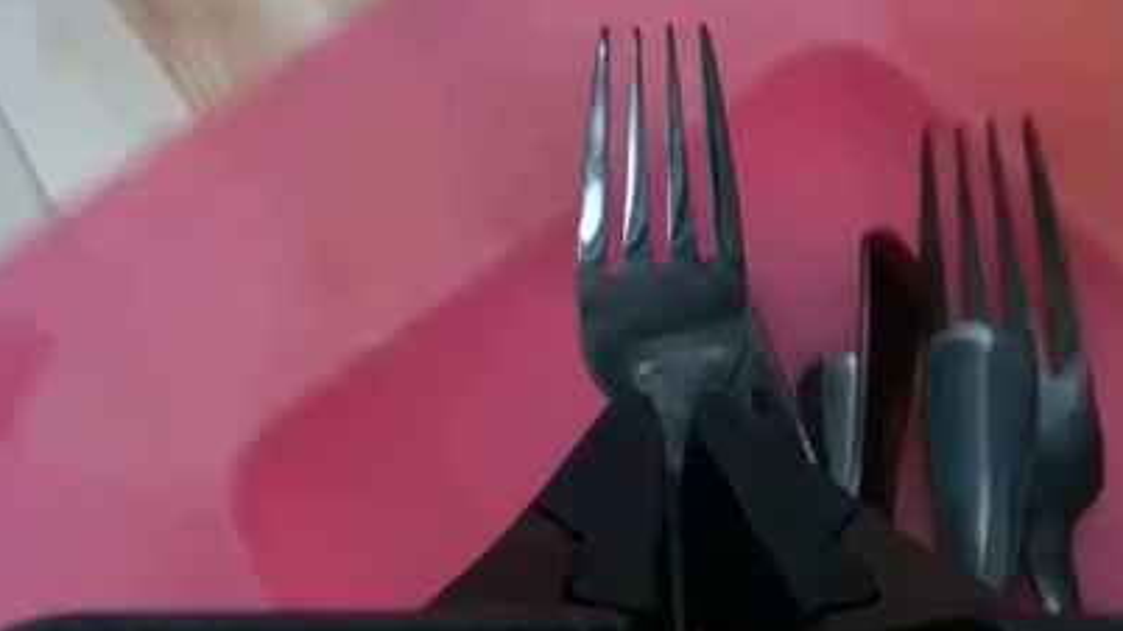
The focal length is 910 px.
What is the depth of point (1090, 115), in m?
0.171
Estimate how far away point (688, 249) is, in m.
0.133
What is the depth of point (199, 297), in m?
0.217
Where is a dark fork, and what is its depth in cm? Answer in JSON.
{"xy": [979, 386], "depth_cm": 14.5}
